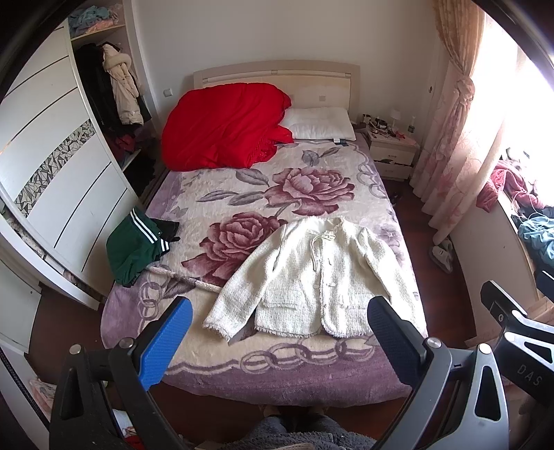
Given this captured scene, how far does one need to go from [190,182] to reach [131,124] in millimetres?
1036

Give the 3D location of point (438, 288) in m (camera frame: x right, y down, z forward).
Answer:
(1.046, 0.354, 1.048)

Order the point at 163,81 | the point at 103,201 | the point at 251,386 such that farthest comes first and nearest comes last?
the point at 163,81, the point at 103,201, the point at 251,386

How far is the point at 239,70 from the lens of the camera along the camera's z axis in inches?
51.25

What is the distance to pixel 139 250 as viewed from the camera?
75.9cm

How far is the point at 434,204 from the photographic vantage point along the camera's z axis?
51.29 inches

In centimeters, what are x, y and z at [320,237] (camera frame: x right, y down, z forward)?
(17.3, 1.2, 85.1)

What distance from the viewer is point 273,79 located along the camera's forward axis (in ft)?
4.377

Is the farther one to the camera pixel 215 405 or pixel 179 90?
pixel 179 90

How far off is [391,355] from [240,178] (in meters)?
1.172

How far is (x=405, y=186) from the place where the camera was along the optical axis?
1.647 m

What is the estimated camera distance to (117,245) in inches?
30.42

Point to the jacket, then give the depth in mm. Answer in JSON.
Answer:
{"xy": [312, 277], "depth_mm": 753}

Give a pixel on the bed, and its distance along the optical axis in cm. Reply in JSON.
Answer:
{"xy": [277, 377], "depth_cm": 55.0}

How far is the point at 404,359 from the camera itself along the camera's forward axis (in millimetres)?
64

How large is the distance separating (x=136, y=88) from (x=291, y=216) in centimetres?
178.0

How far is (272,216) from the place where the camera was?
97.2cm

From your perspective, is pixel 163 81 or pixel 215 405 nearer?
pixel 215 405

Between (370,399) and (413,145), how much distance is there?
1.772 m
